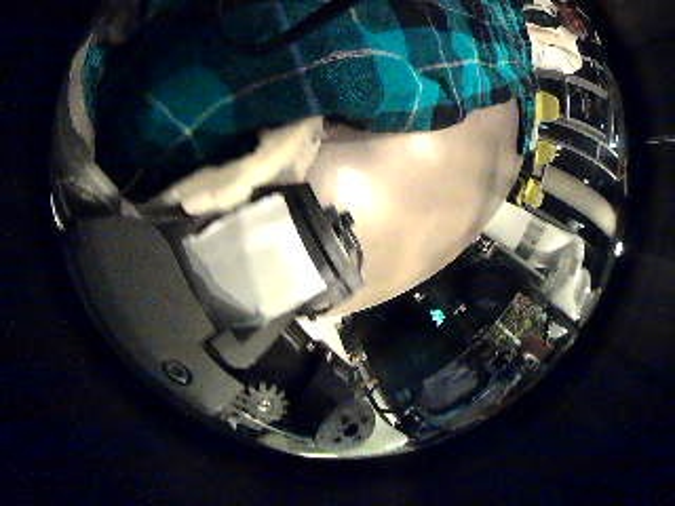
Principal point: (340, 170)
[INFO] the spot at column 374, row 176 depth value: 3.2in
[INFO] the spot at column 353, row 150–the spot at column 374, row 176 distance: 0.7in
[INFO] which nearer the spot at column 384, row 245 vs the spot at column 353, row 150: the spot at column 353, row 150
